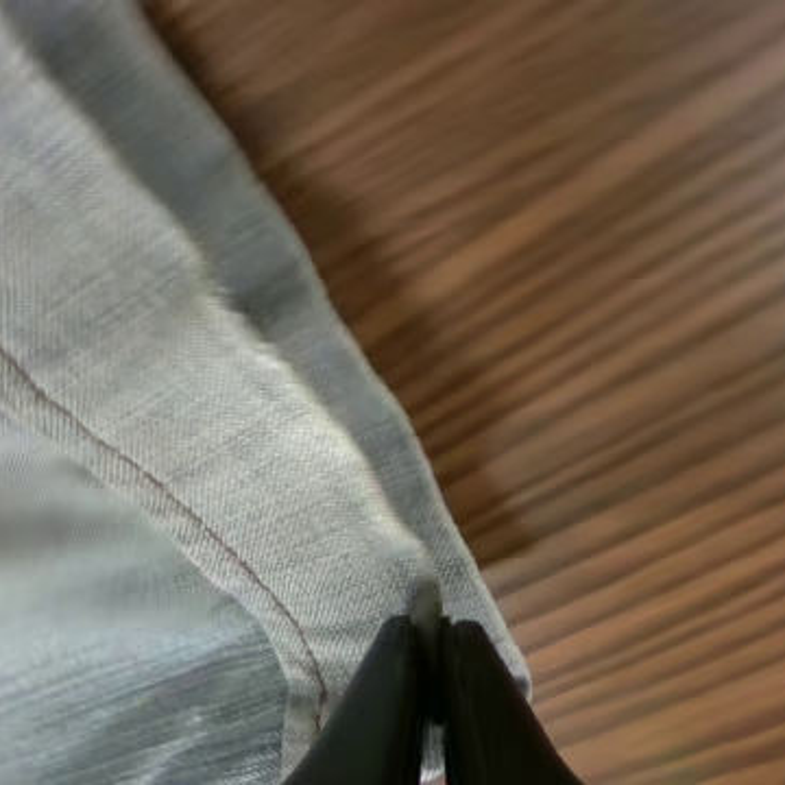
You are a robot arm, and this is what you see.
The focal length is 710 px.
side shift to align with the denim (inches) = left by 2.2
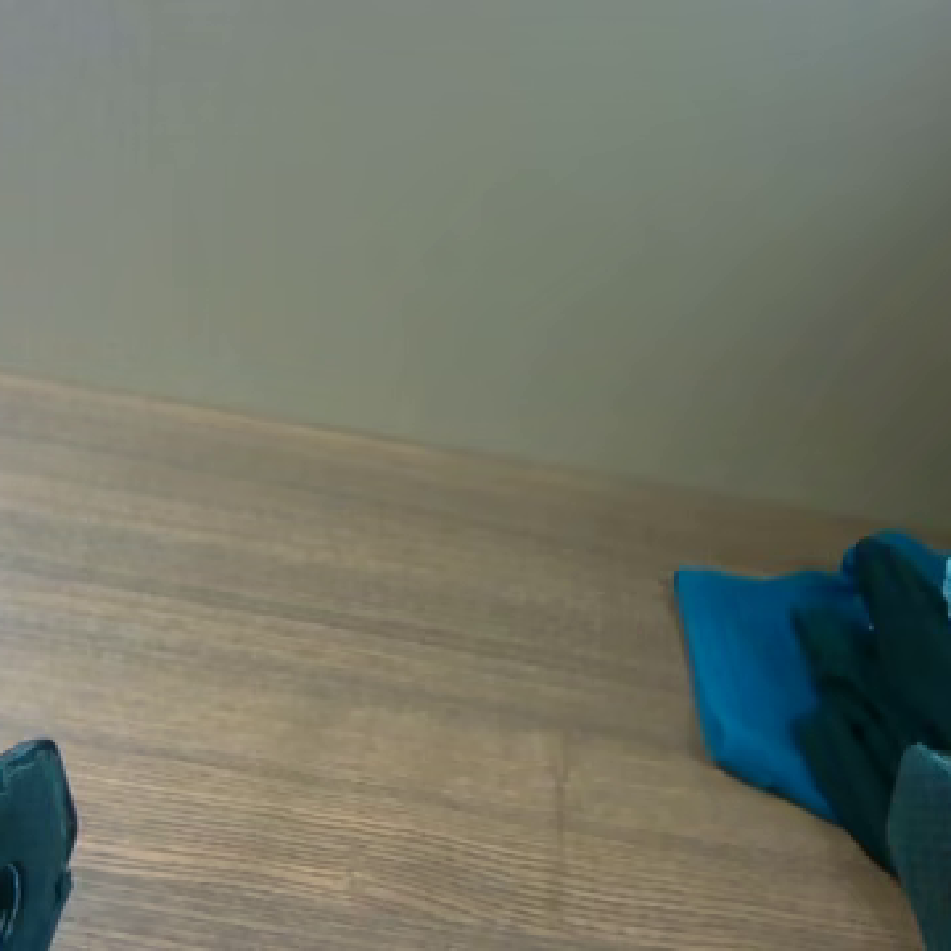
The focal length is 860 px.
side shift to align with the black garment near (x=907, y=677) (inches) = right by 7.1
